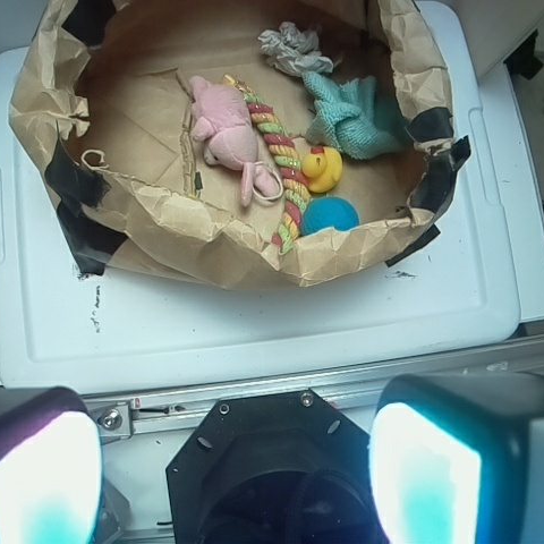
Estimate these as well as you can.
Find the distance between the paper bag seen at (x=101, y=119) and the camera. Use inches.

~11.7 inches

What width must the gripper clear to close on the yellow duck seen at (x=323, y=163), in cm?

~2.9 centimeters

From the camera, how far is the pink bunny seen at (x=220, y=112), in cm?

~26.8 centimeters

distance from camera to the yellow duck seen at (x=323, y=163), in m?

~0.272 meters

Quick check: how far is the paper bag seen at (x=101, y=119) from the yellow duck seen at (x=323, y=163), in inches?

~7.1 inches

